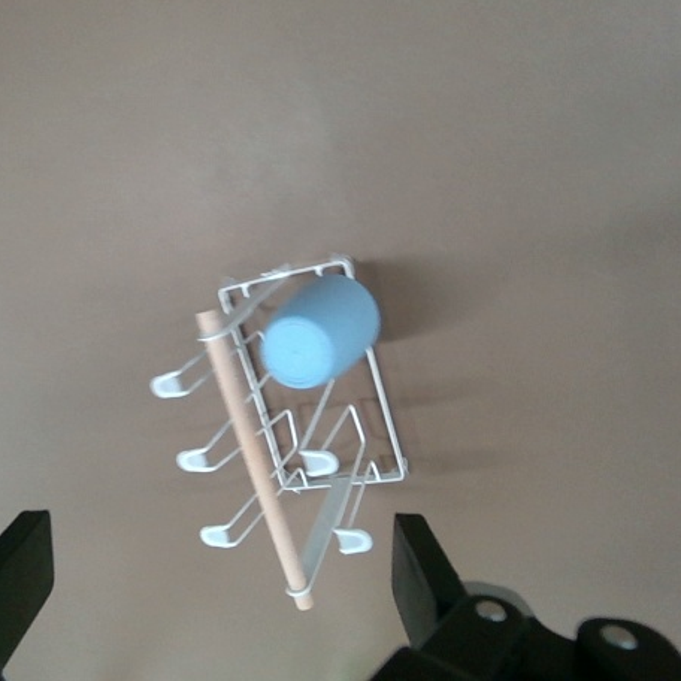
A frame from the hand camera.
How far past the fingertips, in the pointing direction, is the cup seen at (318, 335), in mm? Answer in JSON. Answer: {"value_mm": 232}
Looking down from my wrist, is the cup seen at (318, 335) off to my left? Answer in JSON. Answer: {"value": false}
